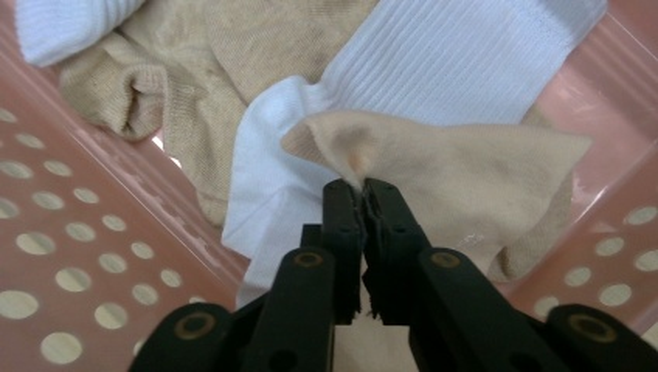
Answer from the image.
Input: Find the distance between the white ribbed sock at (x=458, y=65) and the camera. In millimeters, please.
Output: Roughly 125 millimeters
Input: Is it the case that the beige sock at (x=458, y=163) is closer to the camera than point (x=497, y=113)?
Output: Yes
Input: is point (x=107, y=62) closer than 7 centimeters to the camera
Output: No
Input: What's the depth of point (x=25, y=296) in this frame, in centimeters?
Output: Roughly 8.3 centimeters
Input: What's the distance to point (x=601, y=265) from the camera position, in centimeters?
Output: Roughly 11.5 centimeters
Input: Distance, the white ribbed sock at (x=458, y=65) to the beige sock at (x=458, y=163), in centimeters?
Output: Roughly 4.2 centimeters
